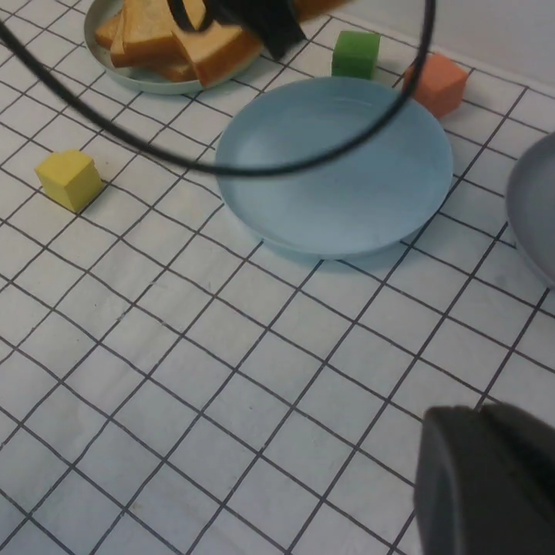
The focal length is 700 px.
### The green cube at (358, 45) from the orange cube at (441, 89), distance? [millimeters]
85

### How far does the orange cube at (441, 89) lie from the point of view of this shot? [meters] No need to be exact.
0.57

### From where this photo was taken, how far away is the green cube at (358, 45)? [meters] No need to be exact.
0.61

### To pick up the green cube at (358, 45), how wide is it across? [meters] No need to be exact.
0.04

